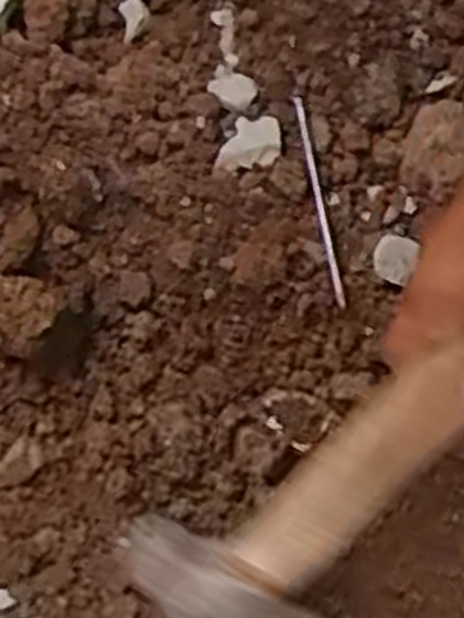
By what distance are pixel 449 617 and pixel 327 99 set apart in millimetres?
253

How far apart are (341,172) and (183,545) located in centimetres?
17.8

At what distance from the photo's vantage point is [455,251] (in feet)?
1.232

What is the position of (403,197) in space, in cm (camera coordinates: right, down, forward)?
(7.9, -5.1, 47.5)

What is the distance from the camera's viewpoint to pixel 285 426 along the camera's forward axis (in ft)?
1.629

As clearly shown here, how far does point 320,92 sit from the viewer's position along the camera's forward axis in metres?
0.480

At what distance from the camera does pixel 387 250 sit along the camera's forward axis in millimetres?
456

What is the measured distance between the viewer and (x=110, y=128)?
1.564ft

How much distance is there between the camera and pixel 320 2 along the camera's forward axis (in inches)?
19.36

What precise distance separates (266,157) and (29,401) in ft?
0.497

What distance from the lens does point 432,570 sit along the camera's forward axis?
50.4cm

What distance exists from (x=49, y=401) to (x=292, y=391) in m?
0.111

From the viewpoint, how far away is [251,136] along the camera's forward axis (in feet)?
1.575

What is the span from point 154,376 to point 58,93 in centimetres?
13.7

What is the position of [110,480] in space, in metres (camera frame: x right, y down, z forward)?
(-0.054, 0.077, 0.484)

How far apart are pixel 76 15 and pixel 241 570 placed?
27.2cm

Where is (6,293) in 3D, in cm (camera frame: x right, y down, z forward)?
(-9.3, -0.7, 44.7)

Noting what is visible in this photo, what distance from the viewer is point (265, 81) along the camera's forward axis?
1.597 ft
